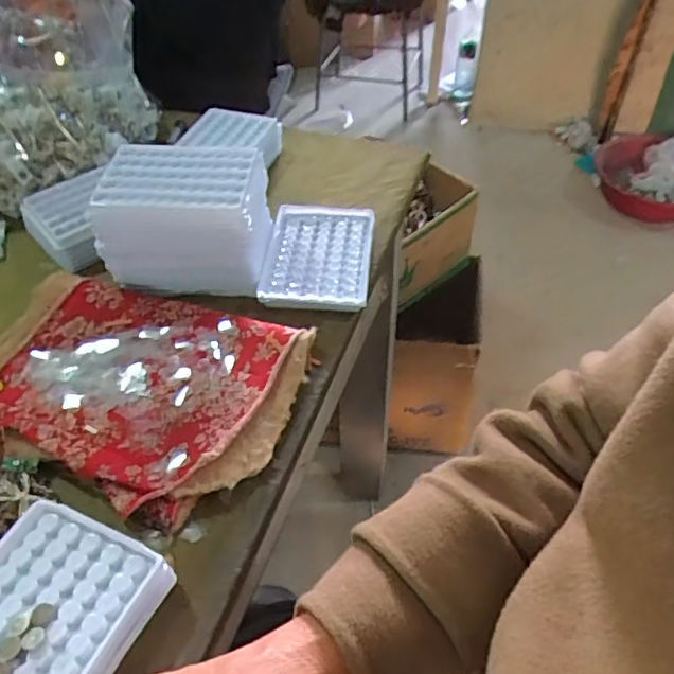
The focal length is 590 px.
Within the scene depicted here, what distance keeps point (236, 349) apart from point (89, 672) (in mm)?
230

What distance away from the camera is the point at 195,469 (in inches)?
15.26

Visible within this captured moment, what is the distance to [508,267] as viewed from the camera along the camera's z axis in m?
1.520

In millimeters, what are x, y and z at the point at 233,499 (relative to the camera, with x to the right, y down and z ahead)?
(-68, 108, 392)

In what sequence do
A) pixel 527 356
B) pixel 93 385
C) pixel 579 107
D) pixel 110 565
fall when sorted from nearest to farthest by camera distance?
pixel 110 565 < pixel 93 385 < pixel 527 356 < pixel 579 107

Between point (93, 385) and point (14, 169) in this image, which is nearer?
point (93, 385)

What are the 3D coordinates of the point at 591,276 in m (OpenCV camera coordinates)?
(0.671, -0.161, 1.560)

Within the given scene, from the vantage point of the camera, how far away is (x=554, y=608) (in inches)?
9.70

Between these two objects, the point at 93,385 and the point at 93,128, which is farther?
the point at 93,128

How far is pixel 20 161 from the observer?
576 millimetres

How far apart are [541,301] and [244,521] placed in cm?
127.5

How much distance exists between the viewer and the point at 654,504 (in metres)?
0.214

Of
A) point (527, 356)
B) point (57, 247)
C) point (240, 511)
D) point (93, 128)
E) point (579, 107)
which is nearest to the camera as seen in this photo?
point (240, 511)

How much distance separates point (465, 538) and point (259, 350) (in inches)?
8.98

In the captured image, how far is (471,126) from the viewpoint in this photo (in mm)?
1923

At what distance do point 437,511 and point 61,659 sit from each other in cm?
20.7

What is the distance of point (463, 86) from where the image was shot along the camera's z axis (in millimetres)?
2120

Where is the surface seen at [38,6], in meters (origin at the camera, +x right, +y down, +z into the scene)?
(-0.451, -0.499, 0.896)

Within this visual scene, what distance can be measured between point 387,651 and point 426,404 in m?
0.840

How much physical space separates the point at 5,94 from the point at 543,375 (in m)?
1.263

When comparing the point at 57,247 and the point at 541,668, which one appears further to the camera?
the point at 57,247

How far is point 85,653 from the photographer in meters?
0.307

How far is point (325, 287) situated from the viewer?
510mm
